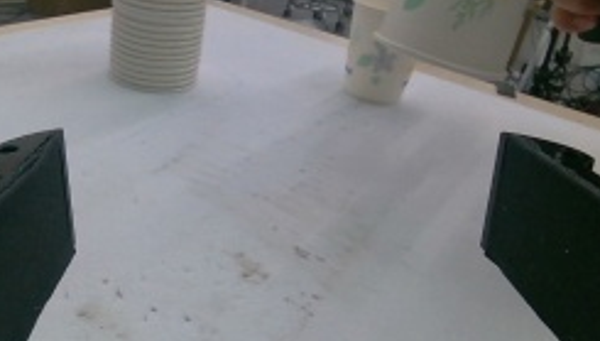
1. What's the camera's distance to point (x=371, y=74) (centimeters)? Reply in plain English.
Its depth is about 46.0cm.
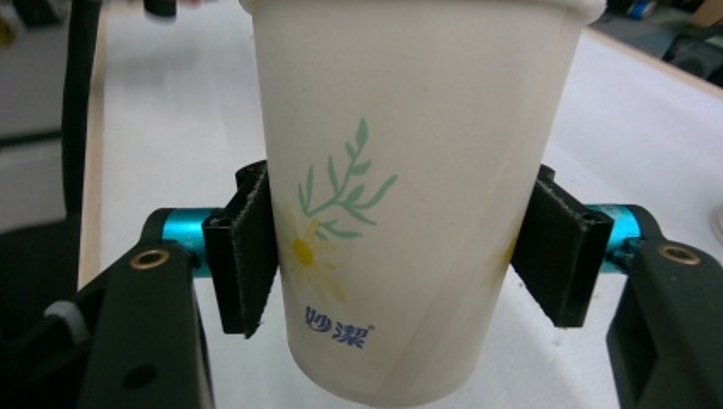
2. What's the camera's distance to point (x=225, y=227) (centimeters)? Reply in plain English.
Its depth is about 7.2cm.
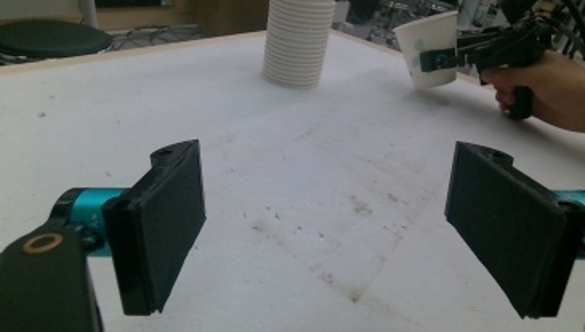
3. What's the camera's distance to point (x=260, y=210) (centimeters)? Reply in plain English.
Its depth is about 22.7cm.
